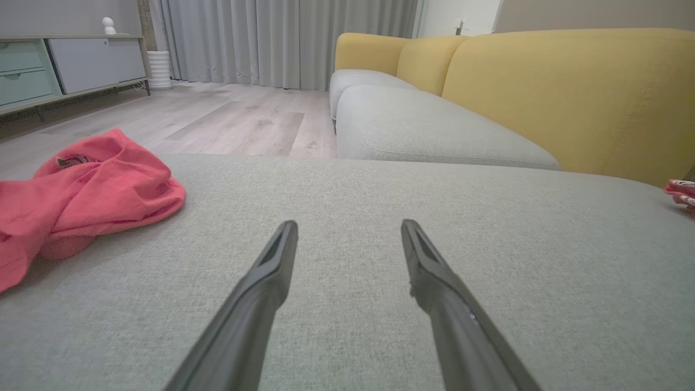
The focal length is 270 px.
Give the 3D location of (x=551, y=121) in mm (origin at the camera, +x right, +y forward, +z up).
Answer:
(626, 796, 265)

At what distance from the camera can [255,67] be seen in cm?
336.3

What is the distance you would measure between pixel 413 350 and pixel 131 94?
131.43 inches

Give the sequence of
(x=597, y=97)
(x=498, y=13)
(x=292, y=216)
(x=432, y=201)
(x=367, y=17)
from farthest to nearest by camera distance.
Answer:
(x=367, y=17) → (x=498, y=13) → (x=597, y=97) → (x=432, y=201) → (x=292, y=216)

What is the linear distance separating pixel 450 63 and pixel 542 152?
1075mm

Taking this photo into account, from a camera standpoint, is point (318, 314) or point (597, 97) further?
point (597, 97)

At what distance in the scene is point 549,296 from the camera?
0.211 m

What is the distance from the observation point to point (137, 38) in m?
2.191

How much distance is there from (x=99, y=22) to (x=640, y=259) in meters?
3.478

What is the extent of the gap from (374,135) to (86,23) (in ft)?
9.416

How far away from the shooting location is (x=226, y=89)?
3062mm

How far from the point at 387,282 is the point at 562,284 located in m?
0.153

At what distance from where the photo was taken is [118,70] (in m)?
2.032

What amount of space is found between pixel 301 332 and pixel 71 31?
3.069 m

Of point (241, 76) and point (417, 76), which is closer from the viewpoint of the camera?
point (417, 76)

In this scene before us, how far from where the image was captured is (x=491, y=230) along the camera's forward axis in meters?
0.277

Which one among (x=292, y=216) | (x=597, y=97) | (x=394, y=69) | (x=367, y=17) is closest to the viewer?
(x=292, y=216)

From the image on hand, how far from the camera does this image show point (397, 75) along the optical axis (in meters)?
2.578

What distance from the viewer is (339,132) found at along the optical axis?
1223mm

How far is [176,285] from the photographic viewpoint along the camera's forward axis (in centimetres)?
19.4

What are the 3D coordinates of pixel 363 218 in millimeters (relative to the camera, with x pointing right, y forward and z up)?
(17, 281, -11)

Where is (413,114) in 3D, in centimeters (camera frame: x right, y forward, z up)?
(21.1, 85.2, 30.0)

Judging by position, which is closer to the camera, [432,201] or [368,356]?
[368,356]
